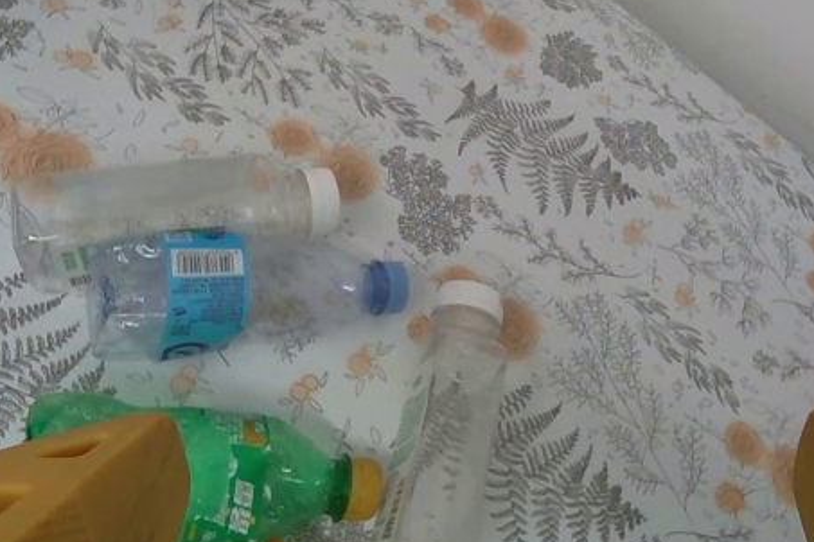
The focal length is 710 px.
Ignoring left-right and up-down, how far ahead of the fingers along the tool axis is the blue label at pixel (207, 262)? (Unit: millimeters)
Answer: Projected onto the approach axis, the distance from the fingertips to the blue label at pixel (207, 262) comes to 215 mm.
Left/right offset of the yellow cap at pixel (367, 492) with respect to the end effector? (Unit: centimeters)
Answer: The side offset from the fingertips to the yellow cap at pixel (367, 492) works out to 6 cm to the left.
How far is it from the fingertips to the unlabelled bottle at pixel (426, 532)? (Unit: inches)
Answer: The gap between the jaw tips and the unlabelled bottle at pixel (426, 532) is about 10 in.
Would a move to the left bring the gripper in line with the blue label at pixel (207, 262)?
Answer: yep
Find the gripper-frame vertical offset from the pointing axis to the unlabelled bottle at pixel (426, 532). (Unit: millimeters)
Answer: For the arm to point straight at the unlabelled bottle at pixel (426, 532), its up/down shift in the gripper frame is 206 mm down.
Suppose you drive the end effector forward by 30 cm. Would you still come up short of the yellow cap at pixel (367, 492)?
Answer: nope
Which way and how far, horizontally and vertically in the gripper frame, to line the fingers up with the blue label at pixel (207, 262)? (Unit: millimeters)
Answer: In the gripper's own frame, pointing the fingers straight at the blue label at pixel (207, 262) calls for a shift of 132 mm to the left and 106 mm down.
